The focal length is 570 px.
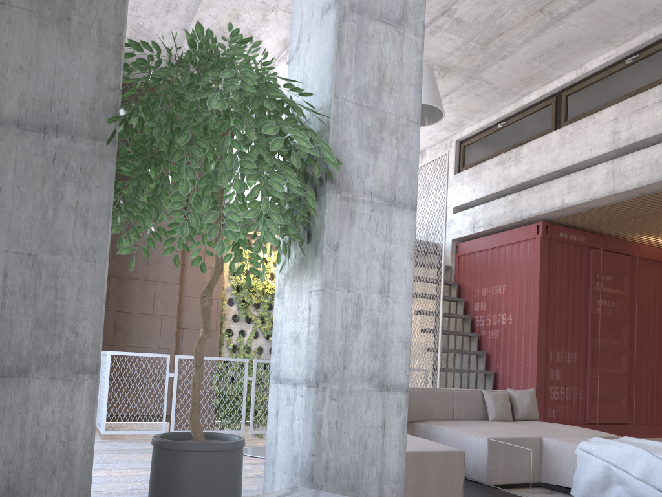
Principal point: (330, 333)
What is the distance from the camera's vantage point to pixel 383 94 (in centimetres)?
224

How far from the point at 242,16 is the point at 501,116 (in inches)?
168

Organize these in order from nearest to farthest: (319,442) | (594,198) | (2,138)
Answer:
(2,138), (319,442), (594,198)

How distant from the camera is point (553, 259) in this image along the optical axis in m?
8.22

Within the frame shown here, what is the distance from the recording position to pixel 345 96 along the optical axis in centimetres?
216

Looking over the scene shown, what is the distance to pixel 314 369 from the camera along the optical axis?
2.10 m

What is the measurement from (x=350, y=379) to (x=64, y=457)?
992 mm

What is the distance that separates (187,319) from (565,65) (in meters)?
6.48

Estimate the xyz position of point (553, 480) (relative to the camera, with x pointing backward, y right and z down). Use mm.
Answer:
(-4833, 1899, 1248)

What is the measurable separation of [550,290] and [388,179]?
663cm

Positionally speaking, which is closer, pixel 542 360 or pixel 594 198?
pixel 594 198

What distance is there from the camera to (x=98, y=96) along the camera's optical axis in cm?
177

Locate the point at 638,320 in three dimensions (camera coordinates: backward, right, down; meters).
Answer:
(-9.04, 4.90, -0.22)

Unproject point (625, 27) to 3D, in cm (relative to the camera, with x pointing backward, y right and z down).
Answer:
(-668, 347, -361)

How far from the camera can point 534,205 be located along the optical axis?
319 inches

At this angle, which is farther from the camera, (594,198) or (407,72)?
(594,198)

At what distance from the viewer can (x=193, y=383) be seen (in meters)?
2.12

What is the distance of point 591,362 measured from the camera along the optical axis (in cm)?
846

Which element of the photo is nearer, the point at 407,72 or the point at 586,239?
the point at 407,72

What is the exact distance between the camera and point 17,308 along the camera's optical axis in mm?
1652

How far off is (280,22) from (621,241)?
5.99 m

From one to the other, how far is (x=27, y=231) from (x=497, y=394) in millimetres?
5328

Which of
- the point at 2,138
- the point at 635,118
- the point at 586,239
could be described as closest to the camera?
the point at 2,138
